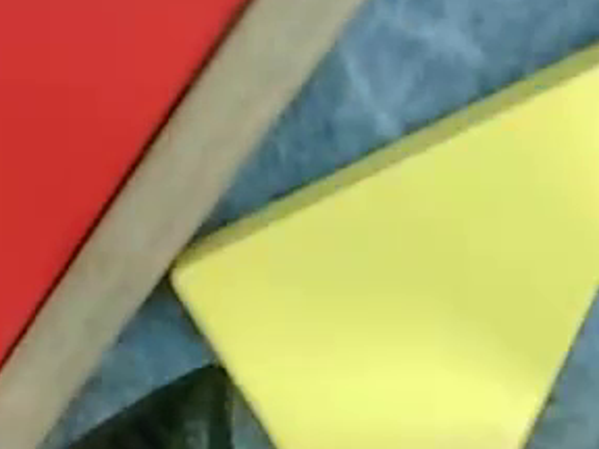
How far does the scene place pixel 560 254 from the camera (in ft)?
0.347

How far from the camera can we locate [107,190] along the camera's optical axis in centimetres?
10.7

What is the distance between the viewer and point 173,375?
0.126 metres

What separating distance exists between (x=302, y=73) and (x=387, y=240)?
2.1cm

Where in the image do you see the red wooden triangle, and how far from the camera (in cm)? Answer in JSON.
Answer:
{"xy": [1, 73], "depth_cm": 10.2}

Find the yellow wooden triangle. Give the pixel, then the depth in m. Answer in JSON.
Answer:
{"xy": [456, 323], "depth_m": 0.109}

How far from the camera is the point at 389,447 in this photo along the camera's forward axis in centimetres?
11.5

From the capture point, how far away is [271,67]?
102 millimetres

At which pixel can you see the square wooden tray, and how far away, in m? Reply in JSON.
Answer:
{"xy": [290, 11], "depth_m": 0.100}

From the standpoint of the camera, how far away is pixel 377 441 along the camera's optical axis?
115 millimetres

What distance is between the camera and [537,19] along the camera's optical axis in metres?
0.108

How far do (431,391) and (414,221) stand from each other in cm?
2.2

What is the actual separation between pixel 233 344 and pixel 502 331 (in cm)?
3.1

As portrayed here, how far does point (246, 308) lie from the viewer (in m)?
0.110

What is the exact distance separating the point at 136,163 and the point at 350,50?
28 millimetres

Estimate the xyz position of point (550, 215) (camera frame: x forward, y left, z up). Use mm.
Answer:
(104, -28, 1)

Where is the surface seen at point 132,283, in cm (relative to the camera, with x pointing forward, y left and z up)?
(11.1, 2.0, -0.7)
